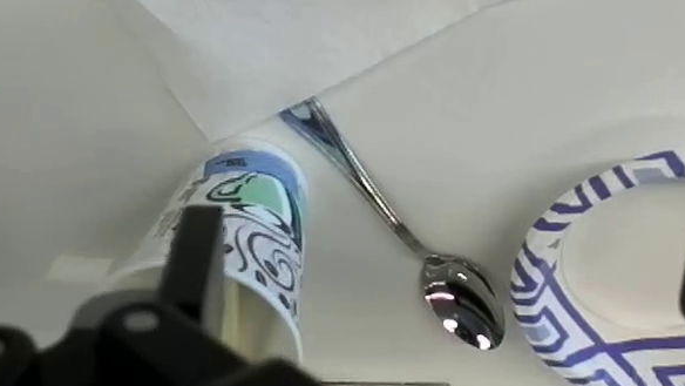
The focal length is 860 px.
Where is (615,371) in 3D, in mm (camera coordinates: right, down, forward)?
(135, 89, 445)

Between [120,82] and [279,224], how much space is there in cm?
11.1

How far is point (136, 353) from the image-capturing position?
0.354 ft

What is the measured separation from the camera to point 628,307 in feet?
1.48

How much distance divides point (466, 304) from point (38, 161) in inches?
9.19

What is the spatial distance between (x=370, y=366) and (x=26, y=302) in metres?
0.20

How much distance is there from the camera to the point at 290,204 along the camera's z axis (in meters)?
0.40

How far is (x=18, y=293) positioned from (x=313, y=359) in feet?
0.58

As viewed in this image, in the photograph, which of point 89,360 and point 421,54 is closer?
point 89,360

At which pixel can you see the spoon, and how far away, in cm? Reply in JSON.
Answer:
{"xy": [462, 302], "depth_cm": 44.1}

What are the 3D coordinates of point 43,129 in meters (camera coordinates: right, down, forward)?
(-0.153, -0.032, 0.432)

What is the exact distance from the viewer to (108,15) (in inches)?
15.39

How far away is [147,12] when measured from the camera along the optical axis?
15.22 inches

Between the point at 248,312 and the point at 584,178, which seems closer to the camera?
the point at 248,312

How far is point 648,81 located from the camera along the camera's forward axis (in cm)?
38.0

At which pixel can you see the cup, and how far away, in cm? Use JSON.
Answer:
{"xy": [266, 232], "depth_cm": 36.0}

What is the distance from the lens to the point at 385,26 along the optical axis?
379mm

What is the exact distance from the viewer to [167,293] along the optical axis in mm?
126
